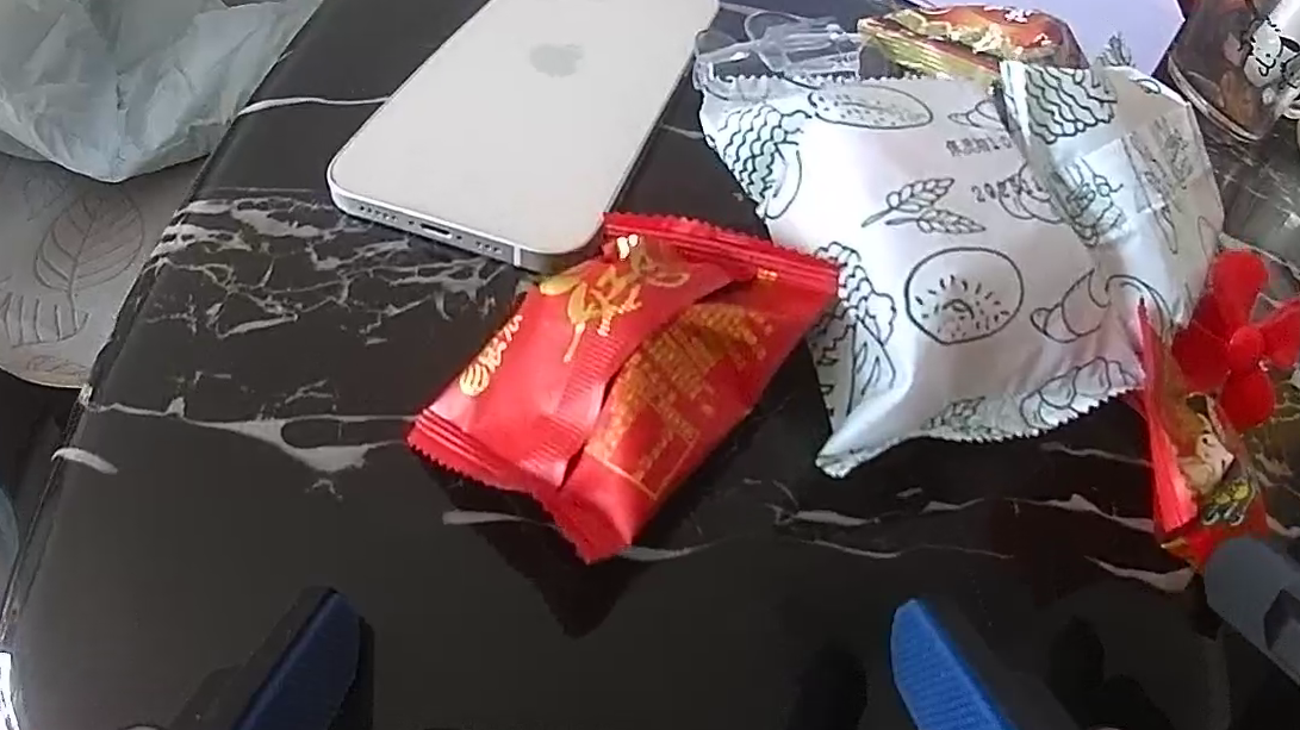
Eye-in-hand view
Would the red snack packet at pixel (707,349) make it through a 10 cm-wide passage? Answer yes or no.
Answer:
yes
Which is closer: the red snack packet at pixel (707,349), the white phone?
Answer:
The red snack packet is nearer.
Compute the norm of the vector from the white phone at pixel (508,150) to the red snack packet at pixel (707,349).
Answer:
About 8.4 cm apart.
